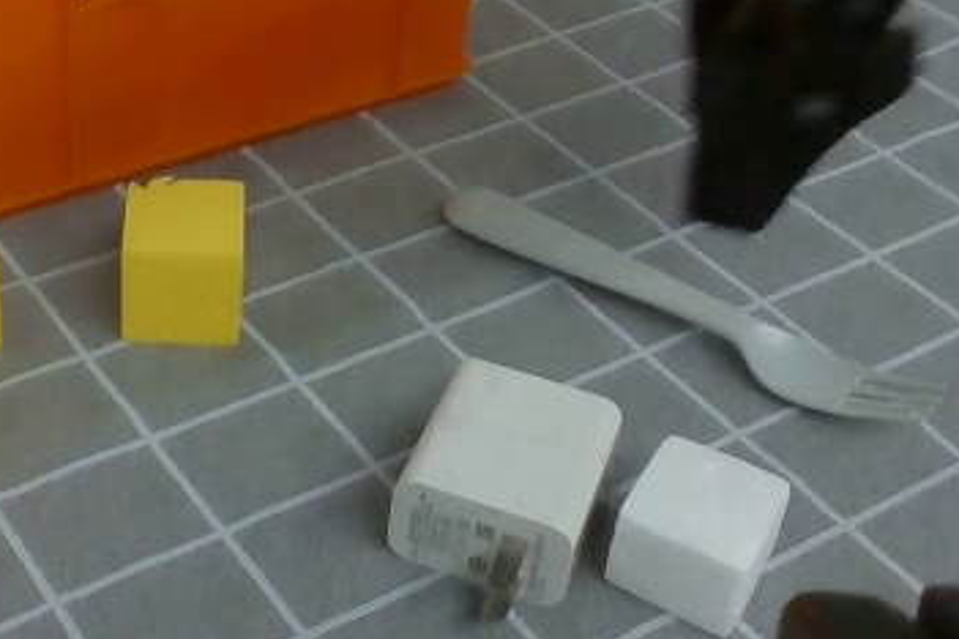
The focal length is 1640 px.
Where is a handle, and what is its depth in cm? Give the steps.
Location: (487, 217)
Edges: (450, 201), (749, 321)
Apparent size = √((749 - 450)² + (321 - 201)²) = 322 px
Real size ≈ 10.4 cm
Distance = focal length · real size / apparent size = 1640 · 10.4 / 322 = 53.0 cm
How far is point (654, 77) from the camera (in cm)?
61.7
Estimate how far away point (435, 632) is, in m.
0.41
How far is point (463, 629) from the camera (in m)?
0.41
